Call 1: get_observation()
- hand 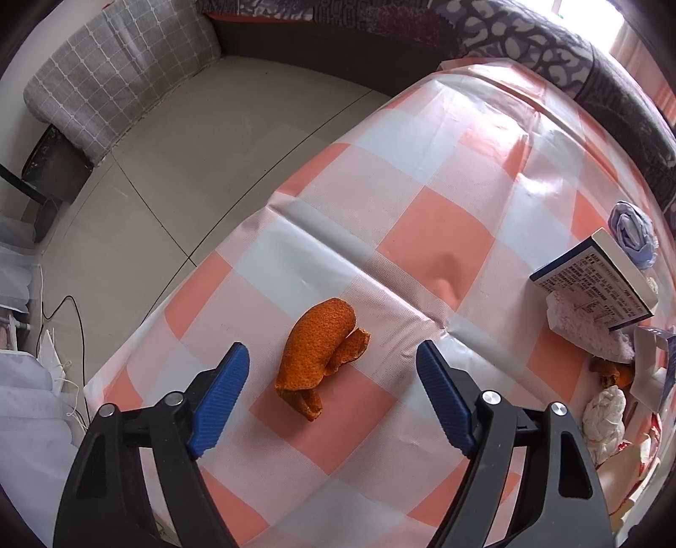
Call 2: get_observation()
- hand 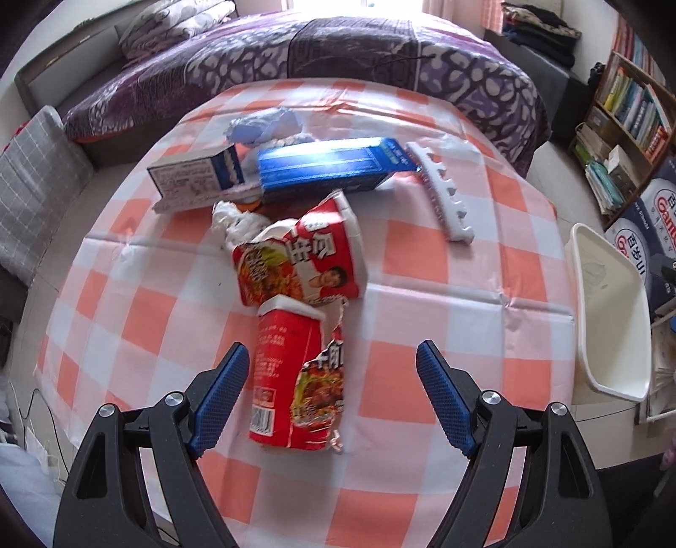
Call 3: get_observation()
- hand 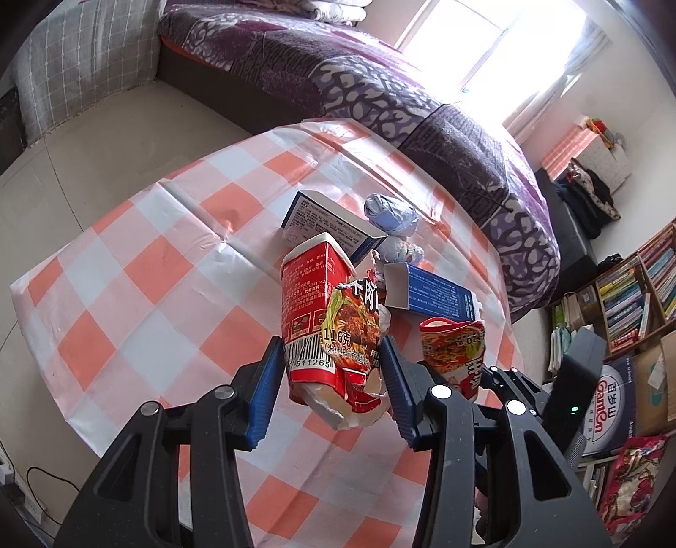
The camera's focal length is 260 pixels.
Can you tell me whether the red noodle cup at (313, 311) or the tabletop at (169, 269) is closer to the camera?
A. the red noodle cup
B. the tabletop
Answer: A
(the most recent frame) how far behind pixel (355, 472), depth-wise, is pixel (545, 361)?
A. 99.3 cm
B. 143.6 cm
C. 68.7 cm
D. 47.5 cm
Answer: C
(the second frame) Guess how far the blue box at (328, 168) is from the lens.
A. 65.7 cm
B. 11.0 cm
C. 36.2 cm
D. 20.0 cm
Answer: D
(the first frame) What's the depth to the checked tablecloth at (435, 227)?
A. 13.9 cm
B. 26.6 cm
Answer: A
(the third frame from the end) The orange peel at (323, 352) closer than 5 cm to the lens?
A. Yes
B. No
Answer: B
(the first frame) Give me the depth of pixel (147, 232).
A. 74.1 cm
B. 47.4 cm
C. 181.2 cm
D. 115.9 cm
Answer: B
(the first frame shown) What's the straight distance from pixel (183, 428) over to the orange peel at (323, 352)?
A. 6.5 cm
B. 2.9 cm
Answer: A
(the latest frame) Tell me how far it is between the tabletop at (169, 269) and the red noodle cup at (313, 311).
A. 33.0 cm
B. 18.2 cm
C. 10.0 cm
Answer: B
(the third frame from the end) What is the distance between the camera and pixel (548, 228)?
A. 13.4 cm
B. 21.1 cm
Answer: A
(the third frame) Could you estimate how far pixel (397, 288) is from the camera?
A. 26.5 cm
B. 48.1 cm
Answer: A
